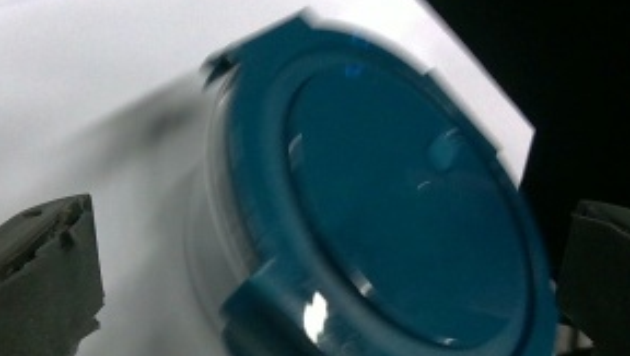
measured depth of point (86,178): 16.5 cm
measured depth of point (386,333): 12.4 cm
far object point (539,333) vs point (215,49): point (215,49)
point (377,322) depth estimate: 12.4 cm
